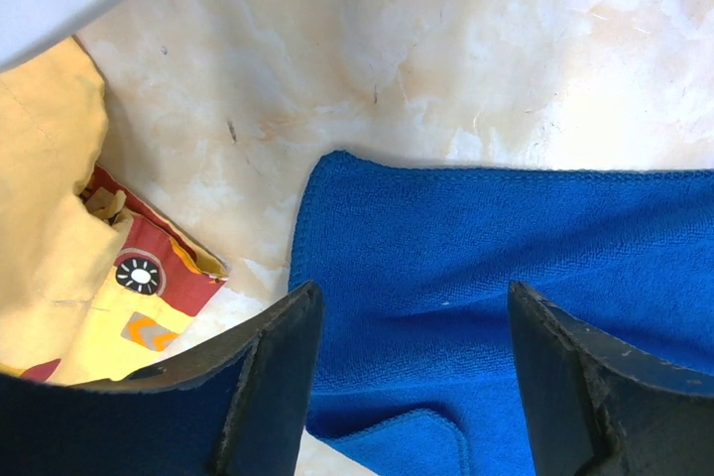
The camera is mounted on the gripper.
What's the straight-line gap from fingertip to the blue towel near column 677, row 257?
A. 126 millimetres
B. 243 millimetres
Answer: A.
